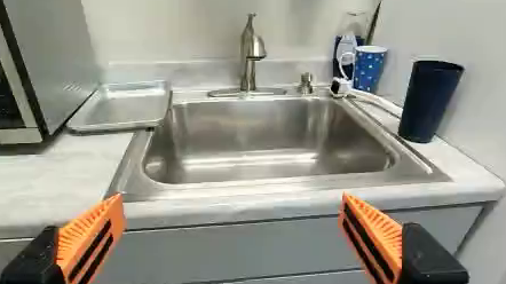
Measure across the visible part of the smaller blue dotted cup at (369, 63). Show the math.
Real size ≈ 13.1 cm
Endpoints: (366, 90), (372, 46)
Size in the image = √((372 − 366)² + (90 − 46)²) = 44 px
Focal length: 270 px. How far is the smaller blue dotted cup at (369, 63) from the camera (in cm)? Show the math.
Distance = focal length × real size ÷ size in the image = 270 × 13.1 ÷ 44 = 80.4 cm
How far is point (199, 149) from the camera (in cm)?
89.6
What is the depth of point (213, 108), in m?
0.856
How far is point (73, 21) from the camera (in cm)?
71.9
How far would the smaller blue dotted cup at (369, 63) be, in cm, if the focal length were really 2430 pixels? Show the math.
Distance = focal length × real size ÷ size in the image = 2430 × 13.1 ÷ 44 = 723.5 cm
